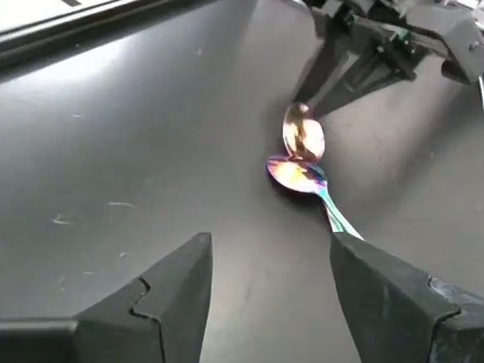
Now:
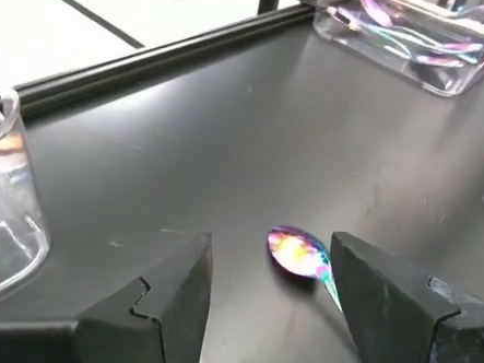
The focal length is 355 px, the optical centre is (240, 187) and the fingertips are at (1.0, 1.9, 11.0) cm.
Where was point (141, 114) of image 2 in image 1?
[79, 81]
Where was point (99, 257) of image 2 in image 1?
[46, 238]
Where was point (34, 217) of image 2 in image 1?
out of view
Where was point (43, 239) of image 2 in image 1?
out of view
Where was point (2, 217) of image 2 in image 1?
out of view
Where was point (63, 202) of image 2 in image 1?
out of view
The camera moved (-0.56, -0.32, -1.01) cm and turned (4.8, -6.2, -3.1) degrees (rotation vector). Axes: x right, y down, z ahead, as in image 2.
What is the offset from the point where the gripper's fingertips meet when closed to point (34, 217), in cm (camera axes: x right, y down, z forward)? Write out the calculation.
Same point in image 1: out of view, so can't triangulate
Depth by eye ≈ 23.2 cm
Right of the camera = (x - centre x) * depth / focal length = (34 - 240) * 23.2 / 355 = -13.5 cm
Down from the camera = (y - centre y) * depth / focal length = (217 - 187) * 23.2 / 355 = 2.0 cm
Offset = (right, down, depth) - fingertips = (-13.5, 2.0, 23.2) - (1.0, 1.9, 11.0) = (-14.5, 0.1, 12.2) cm
Is that point where the fingertips would close? no
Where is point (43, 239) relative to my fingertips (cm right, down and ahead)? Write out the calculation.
Same point in image 1: out of view, so can't triangulate
Depth by eye ≈ 22.6 cm
Right of the camera ≈ -12.7 cm
Down from the camera ≈ 3.4 cm
Offset = (right, down, depth) - fingertips = (-12.7, 3.4, 22.6) - (1.0, 1.9, 11.0) = (-13.7, 1.5, 11.6) cm
Is that point where the fingertips would close? no
